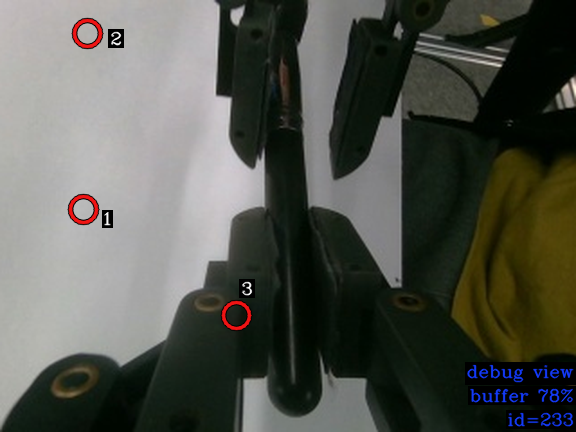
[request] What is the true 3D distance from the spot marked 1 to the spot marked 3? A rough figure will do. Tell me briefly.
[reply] roughly 14 cm
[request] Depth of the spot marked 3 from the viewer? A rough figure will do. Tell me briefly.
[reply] 7 cm from the camera.
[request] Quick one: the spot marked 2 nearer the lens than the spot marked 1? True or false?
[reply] false
